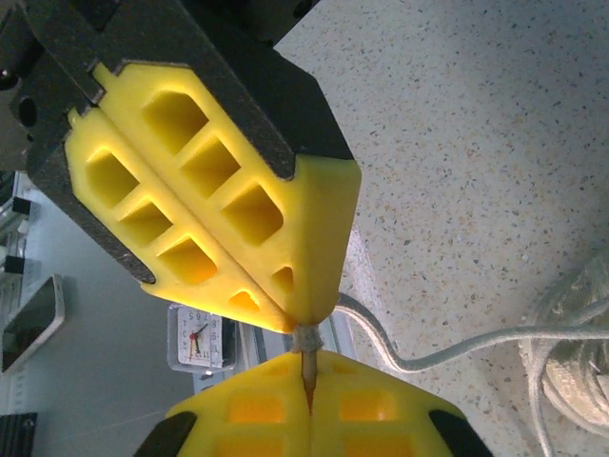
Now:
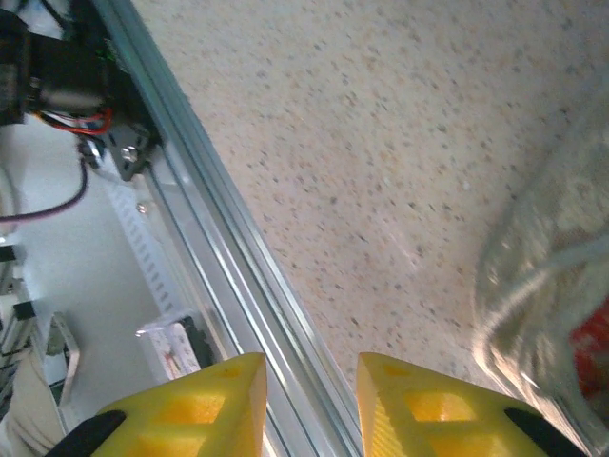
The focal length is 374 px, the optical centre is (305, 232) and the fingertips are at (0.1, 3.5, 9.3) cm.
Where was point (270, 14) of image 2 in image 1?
[396, 96]
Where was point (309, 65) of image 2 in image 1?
[418, 139]
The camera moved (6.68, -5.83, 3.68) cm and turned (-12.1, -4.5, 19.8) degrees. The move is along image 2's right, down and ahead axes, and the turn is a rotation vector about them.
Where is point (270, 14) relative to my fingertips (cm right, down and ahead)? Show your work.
Same point in image 1: (396, 96)
Lens distortion: small
Corrected for the turn = (396, 96) rotated by (12.1, 4.5, -19.8) degrees = (366, -37)
Disparity in x = 366 - 270 = 96 px
Pixels from centre = 366 - 305 = 61 px
Depth = (focal length * move right - pixels from centre * move ahead) / disparity = (374 * 6.68 - 61 * 3.68) / 96 = (2498.32 - 224.48) / 96 = 2273.84 / 96 = 23.7 cm
Right of the camera = (x - centre x) * depth / focal length = (270 - 305) * 23.7 / 374 = -2.2 cm
Down from the camera = (y - centre y) * depth / focal length = (14 - 232) * 23.7 / 374 = -13.8 cm
Offset = (right, down, depth) - fingertips = (-2.2, -13.8, 23.7) - (0.1, 3.5, 9.3) = (-2.3, -17.3, 14.4) cm
Would the fingertips close on that exact spot? no
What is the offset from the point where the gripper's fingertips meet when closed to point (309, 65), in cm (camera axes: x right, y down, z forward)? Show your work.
Same point in image 1: (418, 139)
Lens distortion: small
Corrected for the turn = (418, 139) rotated by (12.1, 4.5, -19.8) degrees = (405, 3)
Disparity in x = 405 - 309 = 96 px
Pixels from centre = 405 - 305 = 100 px
Depth = (focal length * move right - pixels from centre * move ahead) / disparity = (374 * 6.68 - 100 * 3.68) / 96 = (2498.32 - 368) / 96 = 2130.32 / 96 = 22.2 cm
Right of the camera = (x - centre x) * depth / focal length = (309 - 305) * 22.2 / 374 = 0.2 cm
Down from the camera = (y - centre y) * depth / focal length = (65 - 232) * 22.2 / 374 = -9.9 cm
Offset = (right, down, depth) - fingertips = (0.2, -9.9, 22.2) - (0.1, 3.5, 9.3) = (0.1, -13.4, 12.9) cm
Would the fingertips close on that exact spot? no
